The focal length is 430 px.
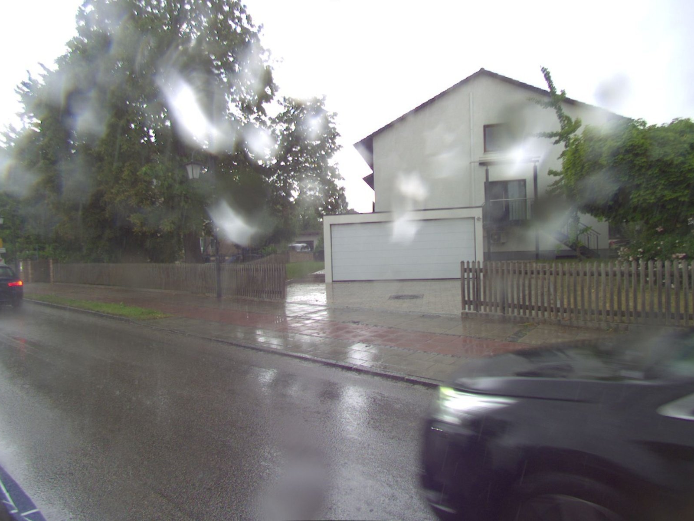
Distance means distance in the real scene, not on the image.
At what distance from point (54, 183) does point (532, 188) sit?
2277 centimetres

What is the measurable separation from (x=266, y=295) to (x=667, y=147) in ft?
33.9

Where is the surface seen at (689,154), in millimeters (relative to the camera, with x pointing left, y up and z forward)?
(-7187, 2156, 9252)

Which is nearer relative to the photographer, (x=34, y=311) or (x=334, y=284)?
(x=34, y=311)

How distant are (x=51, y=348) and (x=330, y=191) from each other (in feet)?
44.1

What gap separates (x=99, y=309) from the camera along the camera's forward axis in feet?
39.7

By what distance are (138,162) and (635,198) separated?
16111 mm

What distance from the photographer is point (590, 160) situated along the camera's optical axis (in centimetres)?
1068

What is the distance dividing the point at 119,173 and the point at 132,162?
69cm

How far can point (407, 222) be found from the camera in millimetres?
16508

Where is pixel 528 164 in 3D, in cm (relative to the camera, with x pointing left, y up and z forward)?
(-884, 451, 2122)

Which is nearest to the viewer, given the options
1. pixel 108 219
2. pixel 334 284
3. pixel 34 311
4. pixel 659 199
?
pixel 659 199

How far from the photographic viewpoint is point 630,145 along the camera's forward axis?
9.68 metres

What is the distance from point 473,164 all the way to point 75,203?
18764 millimetres

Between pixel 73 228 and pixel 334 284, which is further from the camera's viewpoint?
pixel 73 228

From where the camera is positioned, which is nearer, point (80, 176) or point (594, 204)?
point (594, 204)

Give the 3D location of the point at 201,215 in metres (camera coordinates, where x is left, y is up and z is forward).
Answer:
(5.97, 1.76, 17.55)

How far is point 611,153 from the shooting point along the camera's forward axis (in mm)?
10036

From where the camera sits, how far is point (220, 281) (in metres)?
14.0

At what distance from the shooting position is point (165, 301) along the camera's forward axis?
1625cm

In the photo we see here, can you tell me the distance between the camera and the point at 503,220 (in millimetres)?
21566

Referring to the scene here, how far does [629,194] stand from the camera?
10.4 meters

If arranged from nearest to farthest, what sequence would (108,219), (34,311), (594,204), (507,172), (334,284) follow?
(594,204)
(34,311)
(334,284)
(108,219)
(507,172)
